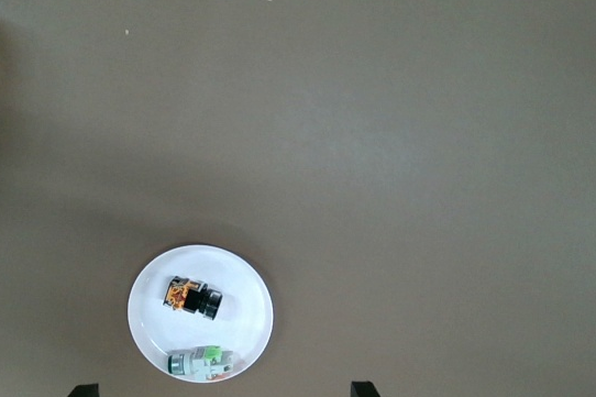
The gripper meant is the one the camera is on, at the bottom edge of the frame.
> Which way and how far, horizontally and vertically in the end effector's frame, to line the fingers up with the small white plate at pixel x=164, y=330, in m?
0.10m left, 0.11m down
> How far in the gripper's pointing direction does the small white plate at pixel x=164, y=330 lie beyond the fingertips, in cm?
~38cm
